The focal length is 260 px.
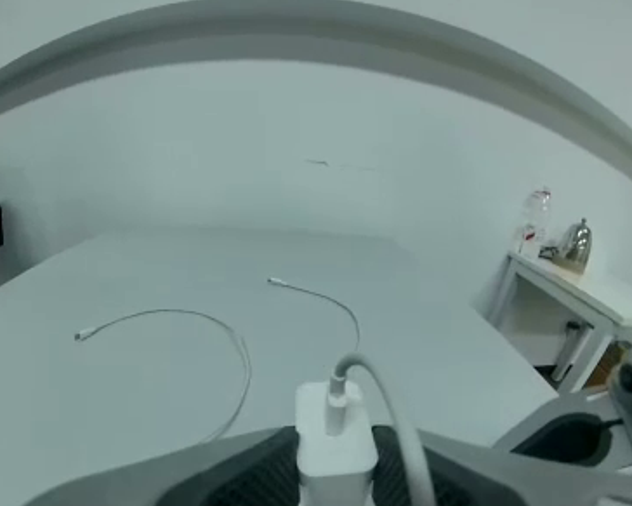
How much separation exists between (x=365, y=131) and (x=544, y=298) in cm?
120.2

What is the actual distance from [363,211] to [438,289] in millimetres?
536

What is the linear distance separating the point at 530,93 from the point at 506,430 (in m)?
1.254

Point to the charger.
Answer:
(337, 454)

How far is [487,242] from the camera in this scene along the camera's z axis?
39.67 inches

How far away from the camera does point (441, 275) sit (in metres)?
1.059

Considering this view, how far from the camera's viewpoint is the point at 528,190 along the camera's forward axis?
934 millimetres

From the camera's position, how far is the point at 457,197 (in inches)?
37.98

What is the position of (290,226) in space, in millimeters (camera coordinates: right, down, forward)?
(-98, -102, 1026)

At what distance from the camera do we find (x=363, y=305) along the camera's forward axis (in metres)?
0.436

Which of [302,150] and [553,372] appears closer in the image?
[302,150]

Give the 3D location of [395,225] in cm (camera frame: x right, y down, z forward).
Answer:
(30.8, -11.5, 101.0)

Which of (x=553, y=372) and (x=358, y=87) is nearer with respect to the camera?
(x=358, y=87)

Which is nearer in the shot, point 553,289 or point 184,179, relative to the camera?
point 553,289

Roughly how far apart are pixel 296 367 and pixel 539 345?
1630 millimetres

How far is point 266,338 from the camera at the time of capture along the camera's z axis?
326 mm

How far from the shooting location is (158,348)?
28.5 centimetres

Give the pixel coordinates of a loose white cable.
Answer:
(171,312)

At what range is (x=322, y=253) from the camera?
0.710m
